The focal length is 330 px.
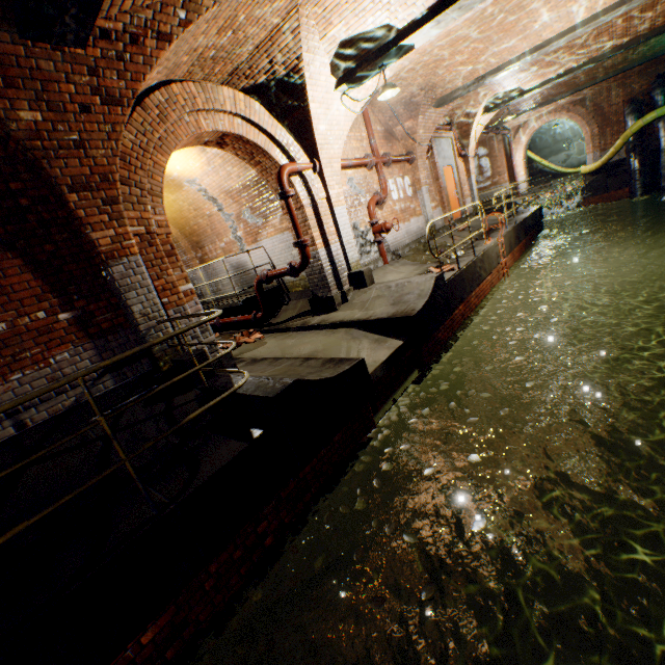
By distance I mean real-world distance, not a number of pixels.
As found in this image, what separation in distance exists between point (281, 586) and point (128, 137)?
609 centimetres

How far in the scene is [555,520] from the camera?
6.78m

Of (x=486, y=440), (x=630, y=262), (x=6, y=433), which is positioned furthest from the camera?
(x=630, y=262)

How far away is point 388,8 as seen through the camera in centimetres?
505

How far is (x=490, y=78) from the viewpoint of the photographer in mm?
9102

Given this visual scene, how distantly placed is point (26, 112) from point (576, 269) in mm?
23989

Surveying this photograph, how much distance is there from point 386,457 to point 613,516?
5.25m

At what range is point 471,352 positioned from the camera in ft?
27.1

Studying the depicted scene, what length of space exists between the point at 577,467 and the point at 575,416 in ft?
6.60

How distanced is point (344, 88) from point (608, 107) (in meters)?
20.1

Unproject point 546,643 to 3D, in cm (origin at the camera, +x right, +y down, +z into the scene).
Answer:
(327, 476, 509)

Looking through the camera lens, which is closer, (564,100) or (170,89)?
(170,89)

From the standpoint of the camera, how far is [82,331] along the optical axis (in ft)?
14.1

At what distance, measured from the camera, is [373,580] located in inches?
193

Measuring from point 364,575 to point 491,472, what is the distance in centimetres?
450

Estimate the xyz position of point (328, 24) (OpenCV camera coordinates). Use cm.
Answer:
(-6, -476, 514)

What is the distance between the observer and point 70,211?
4.13 meters

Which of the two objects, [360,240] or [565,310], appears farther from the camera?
[565,310]

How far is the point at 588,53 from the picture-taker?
1077 centimetres

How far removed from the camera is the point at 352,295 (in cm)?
808

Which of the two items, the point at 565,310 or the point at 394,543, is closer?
the point at 394,543

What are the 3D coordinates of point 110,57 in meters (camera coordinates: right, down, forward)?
(-2.51, -3.11, 3.76)

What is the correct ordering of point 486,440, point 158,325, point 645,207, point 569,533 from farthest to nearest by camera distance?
point 645,207
point 486,440
point 569,533
point 158,325
